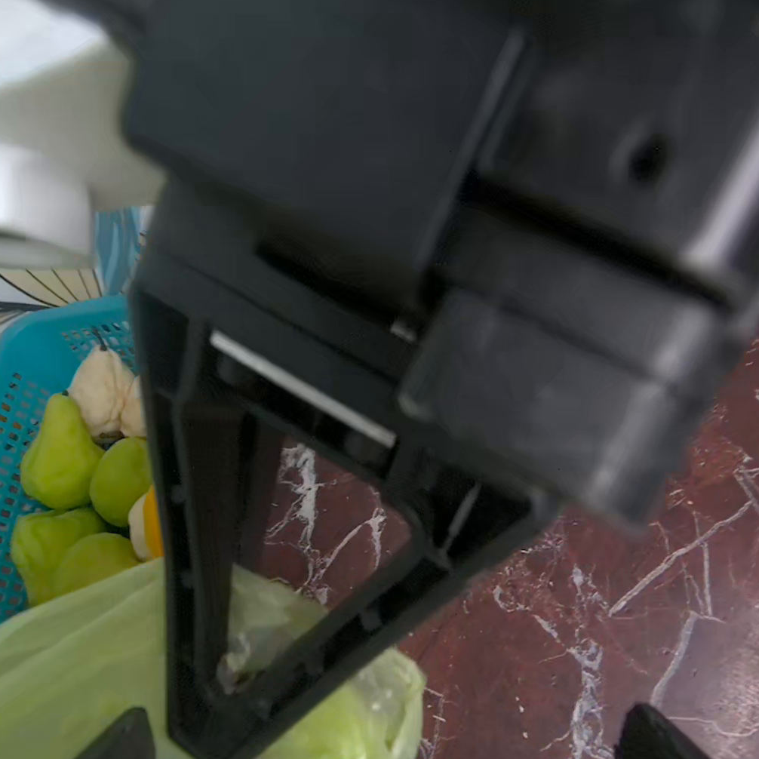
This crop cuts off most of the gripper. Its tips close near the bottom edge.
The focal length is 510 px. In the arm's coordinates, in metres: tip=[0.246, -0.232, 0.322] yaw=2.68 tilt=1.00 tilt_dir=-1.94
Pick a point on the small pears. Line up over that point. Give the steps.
Small pears: pixel (72, 458)
Where the gripper would land: (453, 745)
Error right in the image ≈ -0.311 m
Error up in the image ≈ 0.206 m
Image right, in the arm's axes = (cos(yaw), sin(yaw)) = (cos(2.68), sin(2.68)) = (-0.895, 0.445)
Image up, in the arm's axes = (-sin(yaw), cos(yaw)) = (-0.445, -0.895)
Move = error right × image right + error up × image up = -0.311 × (-0.895, 0.445) + 0.206 × (-0.445, -0.895) = (0.187, -0.323) m
Goal = tip + move = (0.246, -0.232) + (0.187, -0.323) = (0.433, -0.555) m
Length of the move = √(0.187² + (-0.323)²) = 0.373 m
Lined up before the move (within 0.02 m)? 0.373 ≥ 0.02, so no
